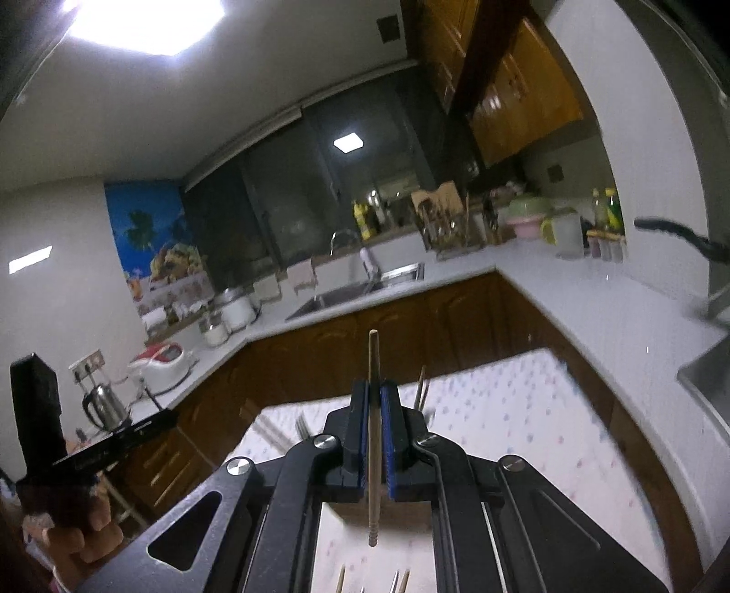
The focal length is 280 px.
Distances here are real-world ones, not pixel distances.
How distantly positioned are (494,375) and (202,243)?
2.534 metres

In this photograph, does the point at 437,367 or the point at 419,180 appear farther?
the point at 419,180

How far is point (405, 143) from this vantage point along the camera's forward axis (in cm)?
169.9

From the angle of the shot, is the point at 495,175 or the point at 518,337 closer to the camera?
the point at 518,337

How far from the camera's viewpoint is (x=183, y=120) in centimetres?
119.7

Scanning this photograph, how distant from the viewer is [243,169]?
1931 mm

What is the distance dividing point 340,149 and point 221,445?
6.667ft

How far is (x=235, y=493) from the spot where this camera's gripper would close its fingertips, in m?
0.084

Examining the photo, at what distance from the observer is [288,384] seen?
1.620 metres

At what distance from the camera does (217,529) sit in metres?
0.042

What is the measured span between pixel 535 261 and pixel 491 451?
34.47 inches

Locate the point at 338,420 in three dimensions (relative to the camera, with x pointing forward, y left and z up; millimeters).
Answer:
(94, 11, -38)

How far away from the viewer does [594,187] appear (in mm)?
837

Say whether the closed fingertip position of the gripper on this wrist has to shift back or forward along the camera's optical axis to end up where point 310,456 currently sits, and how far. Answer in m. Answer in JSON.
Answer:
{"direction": "back", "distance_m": 0.059}

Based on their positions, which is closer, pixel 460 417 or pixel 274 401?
pixel 460 417

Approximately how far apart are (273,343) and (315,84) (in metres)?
1.812

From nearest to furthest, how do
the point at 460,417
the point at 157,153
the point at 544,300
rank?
the point at 460,417 → the point at 544,300 → the point at 157,153

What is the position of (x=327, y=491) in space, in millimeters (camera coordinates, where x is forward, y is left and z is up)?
(64, 12, -48)

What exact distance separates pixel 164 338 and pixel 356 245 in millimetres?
1439

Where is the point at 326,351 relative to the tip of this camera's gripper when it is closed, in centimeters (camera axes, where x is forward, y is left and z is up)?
(136.0, 23.8, -17.0)

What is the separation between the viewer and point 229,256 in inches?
87.13

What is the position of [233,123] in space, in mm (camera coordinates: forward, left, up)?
(1563, 1031, 1420)

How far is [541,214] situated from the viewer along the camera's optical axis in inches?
49.14

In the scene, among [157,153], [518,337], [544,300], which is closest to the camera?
[544,300]

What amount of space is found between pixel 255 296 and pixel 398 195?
4.321ft

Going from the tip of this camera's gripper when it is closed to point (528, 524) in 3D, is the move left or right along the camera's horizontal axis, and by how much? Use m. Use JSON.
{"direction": "right", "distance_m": 0.035}

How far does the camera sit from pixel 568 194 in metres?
1.096
